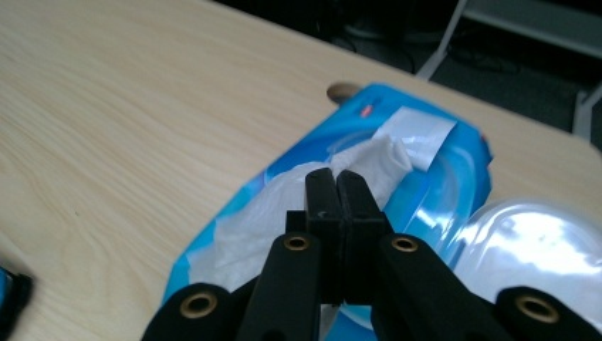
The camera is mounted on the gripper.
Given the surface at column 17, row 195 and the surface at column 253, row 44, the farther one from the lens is the surface at column 253, row 44.
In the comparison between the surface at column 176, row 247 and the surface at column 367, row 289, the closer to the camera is the surface at column 367, row 289.
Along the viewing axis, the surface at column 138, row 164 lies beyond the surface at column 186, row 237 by 3.9 cm.
